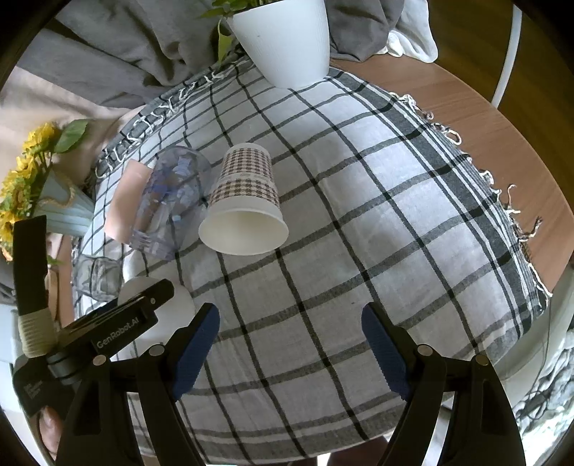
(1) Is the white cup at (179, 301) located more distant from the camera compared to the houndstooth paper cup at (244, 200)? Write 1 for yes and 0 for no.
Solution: 1
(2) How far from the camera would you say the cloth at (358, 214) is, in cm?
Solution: Approx. 19.5 cm
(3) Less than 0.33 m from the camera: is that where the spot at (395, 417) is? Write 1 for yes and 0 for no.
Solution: 1
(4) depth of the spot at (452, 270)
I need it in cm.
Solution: Approx. 15.6 cm
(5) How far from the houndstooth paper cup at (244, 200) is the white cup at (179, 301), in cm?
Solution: Approx. 12.7 cm
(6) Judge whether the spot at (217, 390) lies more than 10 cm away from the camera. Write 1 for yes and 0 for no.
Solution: 1
